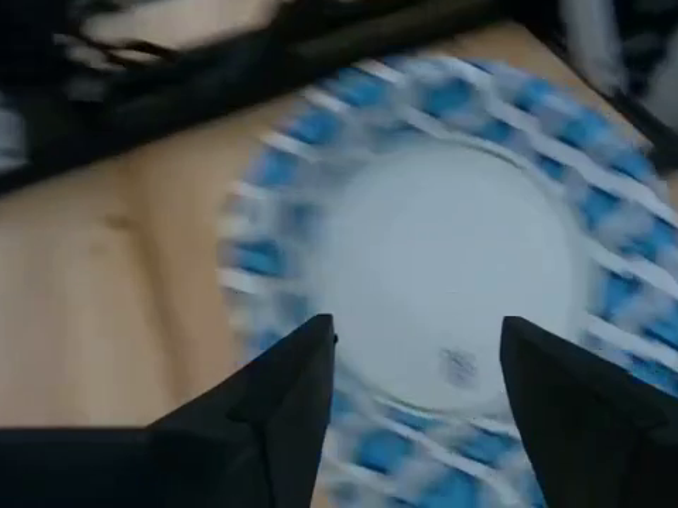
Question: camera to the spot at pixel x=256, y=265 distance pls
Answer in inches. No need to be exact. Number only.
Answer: 9

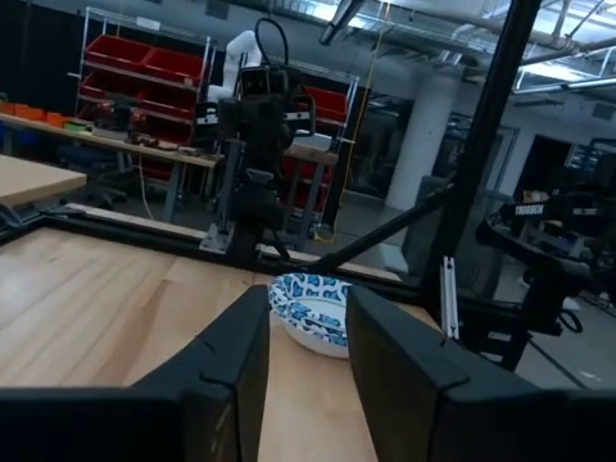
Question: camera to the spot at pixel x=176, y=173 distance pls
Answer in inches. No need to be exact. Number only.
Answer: 121

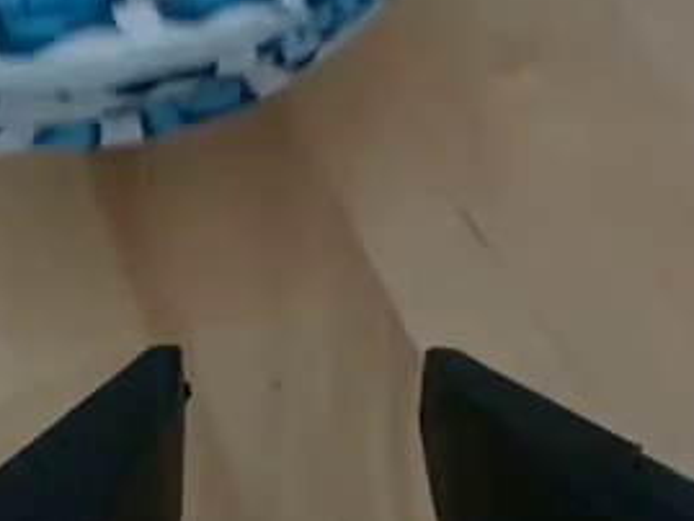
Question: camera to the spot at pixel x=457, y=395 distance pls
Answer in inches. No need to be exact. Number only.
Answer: 4

